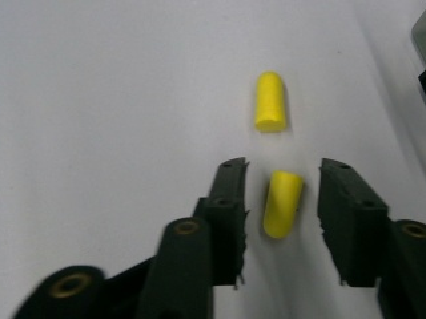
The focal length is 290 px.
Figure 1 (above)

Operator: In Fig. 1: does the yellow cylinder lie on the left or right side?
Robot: right
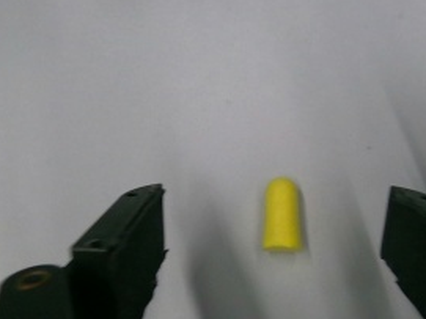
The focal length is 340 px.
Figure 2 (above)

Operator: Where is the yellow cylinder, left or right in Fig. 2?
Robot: right
